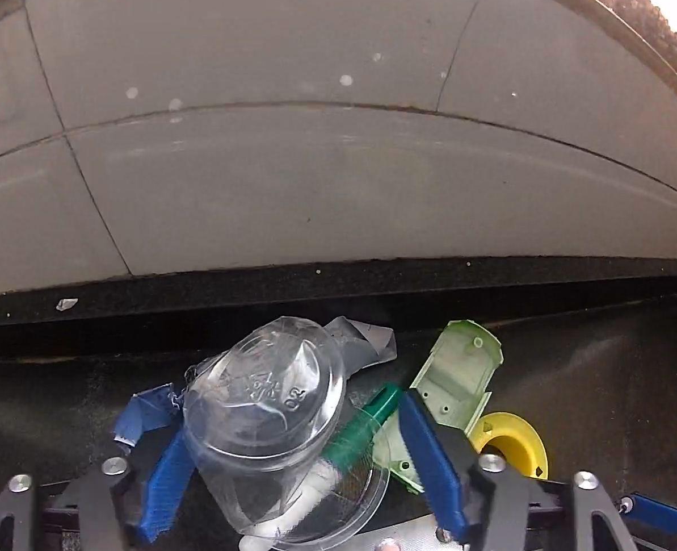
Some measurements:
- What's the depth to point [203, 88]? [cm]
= 7.8
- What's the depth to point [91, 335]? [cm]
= 13.0
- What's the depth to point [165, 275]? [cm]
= 13.5
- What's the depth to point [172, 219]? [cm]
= 11.3
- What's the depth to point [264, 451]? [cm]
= 7.7
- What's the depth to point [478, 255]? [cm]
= 16.7
